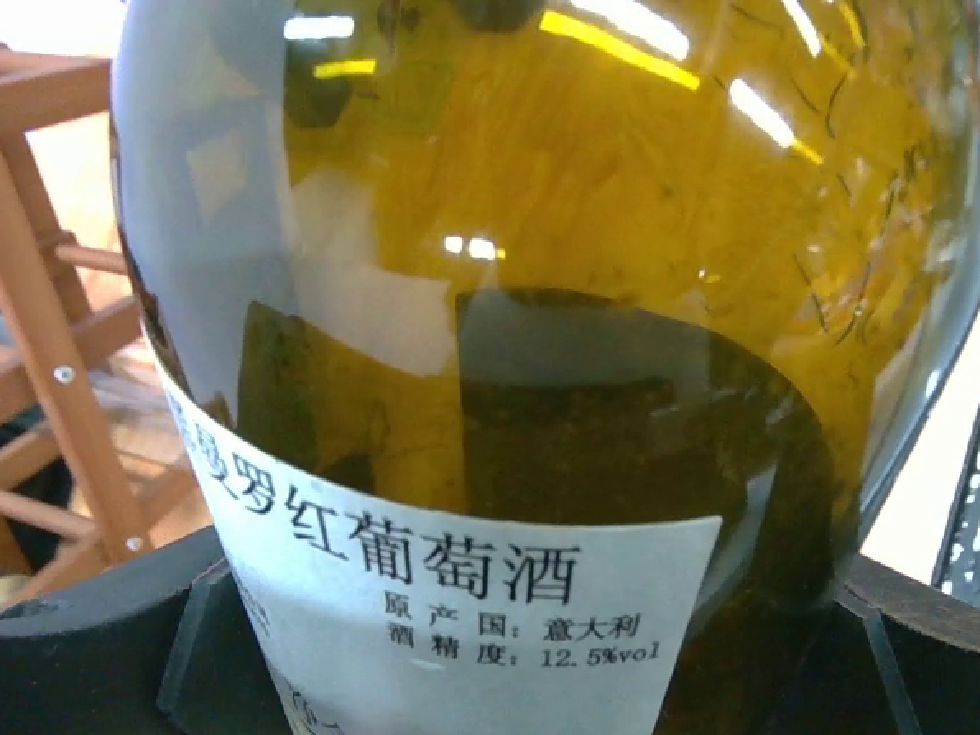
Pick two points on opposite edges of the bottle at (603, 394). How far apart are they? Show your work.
Actual size ≈ 7.0 cm
Opposite edges: (168, 394), (934, 394)
Apparent size = 934 - 168 = 766 px
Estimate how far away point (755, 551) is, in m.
0.063
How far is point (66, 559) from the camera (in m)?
0.346
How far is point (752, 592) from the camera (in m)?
0.066
